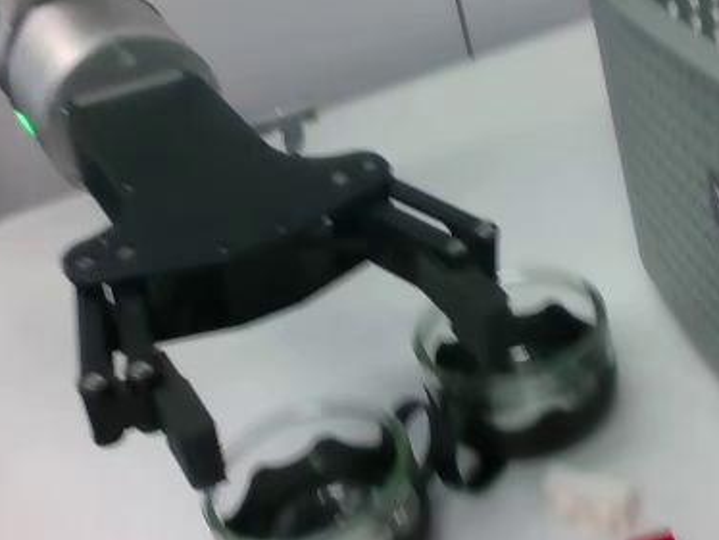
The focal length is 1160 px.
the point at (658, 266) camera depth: 48 centimetres
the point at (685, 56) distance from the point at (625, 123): 12 centimetres
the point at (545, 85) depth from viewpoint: 69 centimetres
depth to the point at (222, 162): 36 centimetres
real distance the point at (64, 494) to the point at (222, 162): 20 centimetres
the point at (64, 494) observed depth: 49 centimetres
